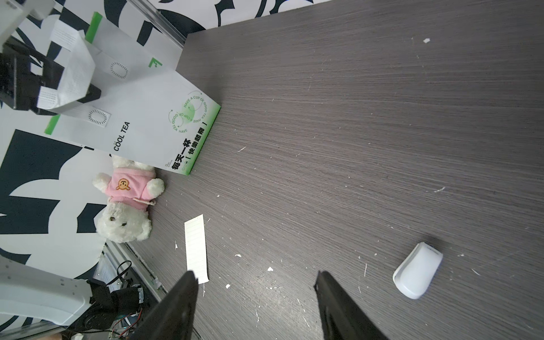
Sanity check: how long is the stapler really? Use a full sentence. In real life, the stapler is about 60 mm long.
